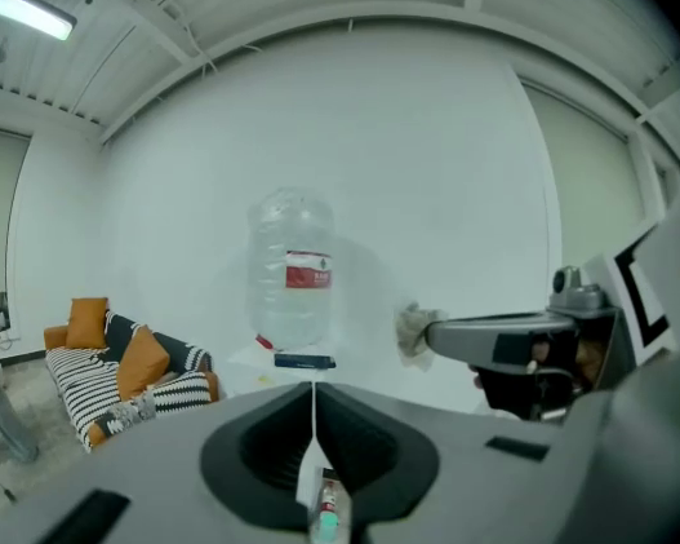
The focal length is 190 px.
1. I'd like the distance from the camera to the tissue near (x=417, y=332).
approximately 5.9in
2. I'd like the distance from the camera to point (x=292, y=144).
approximately 32.8in
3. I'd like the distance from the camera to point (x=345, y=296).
approximately 29.6in
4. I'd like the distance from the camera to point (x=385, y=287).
approximately 28.9in
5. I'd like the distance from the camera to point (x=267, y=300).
approximately 19.7in
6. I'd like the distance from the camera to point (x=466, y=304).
approximately 27.0in
